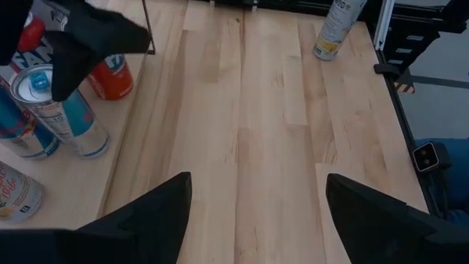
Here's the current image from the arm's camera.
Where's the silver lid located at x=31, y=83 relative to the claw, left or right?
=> left
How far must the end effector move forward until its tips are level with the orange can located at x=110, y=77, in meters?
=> about 0.294 meters
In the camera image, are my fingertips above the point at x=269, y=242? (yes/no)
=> yes
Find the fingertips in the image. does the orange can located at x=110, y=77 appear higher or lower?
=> higher
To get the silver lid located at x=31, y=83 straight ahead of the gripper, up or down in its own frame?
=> up
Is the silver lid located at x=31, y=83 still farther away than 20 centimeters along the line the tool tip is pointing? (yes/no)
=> no
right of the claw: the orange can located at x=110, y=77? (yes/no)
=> no
